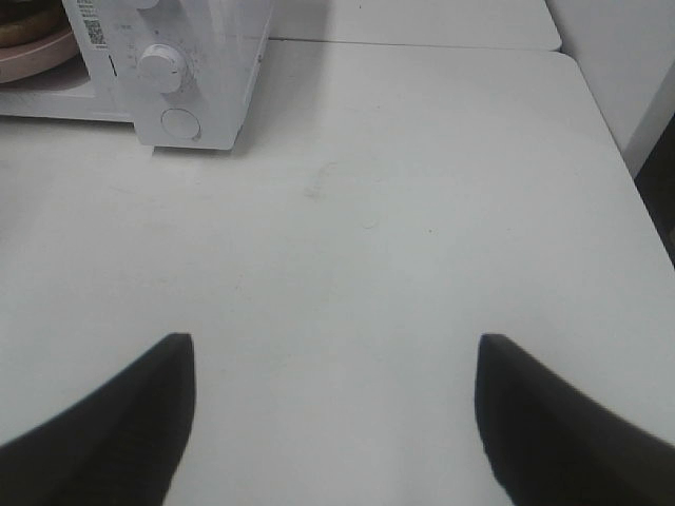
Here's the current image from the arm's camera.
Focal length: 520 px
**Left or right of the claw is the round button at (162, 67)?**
Left, as far as I can tell.

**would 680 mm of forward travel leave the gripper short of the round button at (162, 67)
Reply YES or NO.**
NO

